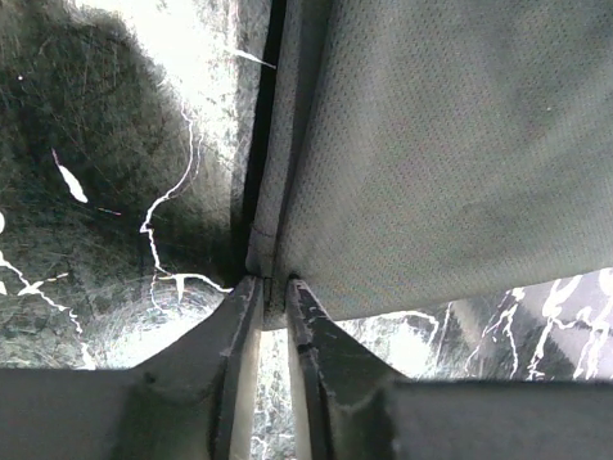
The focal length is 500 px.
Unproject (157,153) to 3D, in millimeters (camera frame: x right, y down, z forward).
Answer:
(-35, -18, 117)

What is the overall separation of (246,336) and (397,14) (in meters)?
0.08

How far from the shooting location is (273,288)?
14.9cm

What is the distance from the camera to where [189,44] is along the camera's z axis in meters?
0.11

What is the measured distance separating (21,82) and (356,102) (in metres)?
0.08

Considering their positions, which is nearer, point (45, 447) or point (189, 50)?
point (45, 447)

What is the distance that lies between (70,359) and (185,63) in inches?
3.31

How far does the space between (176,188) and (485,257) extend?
0.11m

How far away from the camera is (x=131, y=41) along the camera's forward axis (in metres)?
0.10

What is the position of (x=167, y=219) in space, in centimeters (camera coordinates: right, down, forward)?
(-3.6, -0.3, 12.7)

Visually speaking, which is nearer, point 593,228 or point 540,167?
point 540,167

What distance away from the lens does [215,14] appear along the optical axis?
10.9cm

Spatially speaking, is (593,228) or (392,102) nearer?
(392,102)

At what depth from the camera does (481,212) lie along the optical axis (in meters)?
0.17

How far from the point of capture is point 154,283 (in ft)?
0.44

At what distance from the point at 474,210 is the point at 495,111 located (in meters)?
0.03

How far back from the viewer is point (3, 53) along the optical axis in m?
0.09

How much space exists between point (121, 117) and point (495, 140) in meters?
0.11

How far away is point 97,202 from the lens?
0.378 ft

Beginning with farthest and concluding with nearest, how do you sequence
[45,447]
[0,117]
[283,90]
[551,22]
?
[551,22] → [283,90] → [0,117] → [45,447]

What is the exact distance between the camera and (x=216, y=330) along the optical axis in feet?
0.33

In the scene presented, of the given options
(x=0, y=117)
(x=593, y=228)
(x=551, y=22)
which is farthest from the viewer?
(x=593, y=228)

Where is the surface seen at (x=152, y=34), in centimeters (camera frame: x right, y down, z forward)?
(-3.3, -4.2, 10.4)
